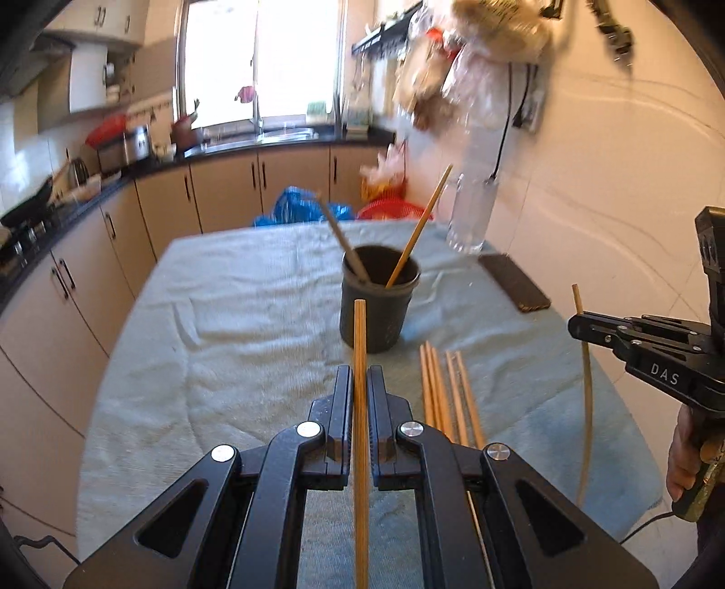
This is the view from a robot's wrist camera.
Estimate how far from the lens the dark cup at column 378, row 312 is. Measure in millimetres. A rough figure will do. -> 281
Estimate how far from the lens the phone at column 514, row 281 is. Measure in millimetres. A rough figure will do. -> 453
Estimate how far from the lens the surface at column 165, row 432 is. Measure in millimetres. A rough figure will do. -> 210
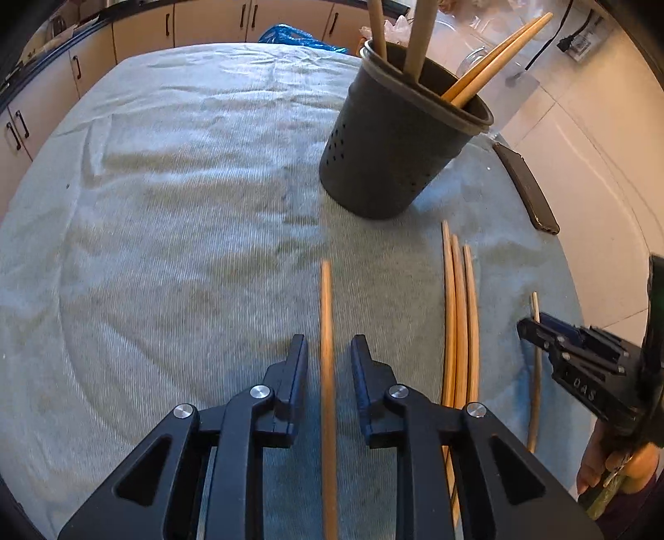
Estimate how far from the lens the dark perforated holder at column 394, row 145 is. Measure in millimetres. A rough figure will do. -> 115
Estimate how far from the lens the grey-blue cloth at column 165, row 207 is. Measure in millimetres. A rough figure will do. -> 135
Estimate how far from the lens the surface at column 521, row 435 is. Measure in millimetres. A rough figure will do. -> 138
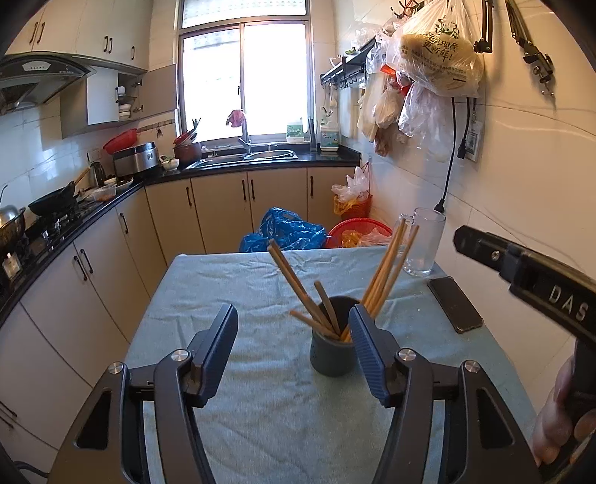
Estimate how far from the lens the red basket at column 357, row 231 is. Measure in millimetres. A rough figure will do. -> 1026
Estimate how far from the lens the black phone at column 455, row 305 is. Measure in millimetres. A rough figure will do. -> 403
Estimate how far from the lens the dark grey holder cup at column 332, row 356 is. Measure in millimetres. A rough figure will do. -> 275
